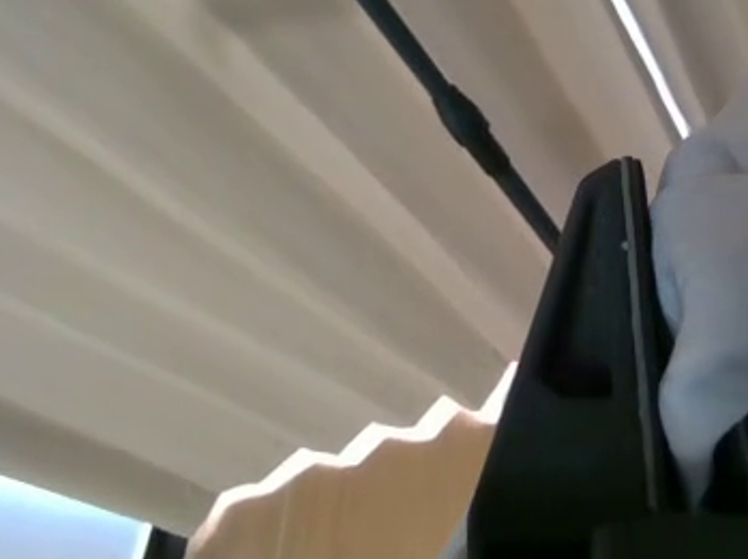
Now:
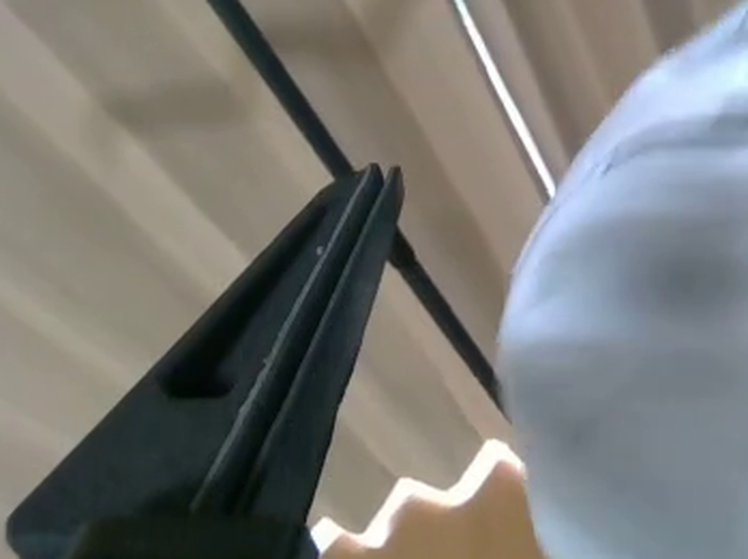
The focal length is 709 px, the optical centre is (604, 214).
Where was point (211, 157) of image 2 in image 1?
[310, 53]
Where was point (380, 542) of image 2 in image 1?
[491, 420]
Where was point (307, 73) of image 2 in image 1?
out of view
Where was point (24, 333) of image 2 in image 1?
[162, 219]
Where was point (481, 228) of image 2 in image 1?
[585, 125]
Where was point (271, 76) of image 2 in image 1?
out of view
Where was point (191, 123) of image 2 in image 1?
[289, 17]
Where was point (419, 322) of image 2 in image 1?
[522, 219]
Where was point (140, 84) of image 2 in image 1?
out of view
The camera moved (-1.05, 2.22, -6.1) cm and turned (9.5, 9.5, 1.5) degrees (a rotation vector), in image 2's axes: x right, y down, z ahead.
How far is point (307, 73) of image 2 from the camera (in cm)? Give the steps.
Match in image 1: out of view, so can't triangulate
Depth by eye ≈ 80.8 cm
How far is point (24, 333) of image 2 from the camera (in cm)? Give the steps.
Match in image 1: (162, 219)
Lens distortion: too large to triangulate
Depth by eye ≈ 90.1 cm
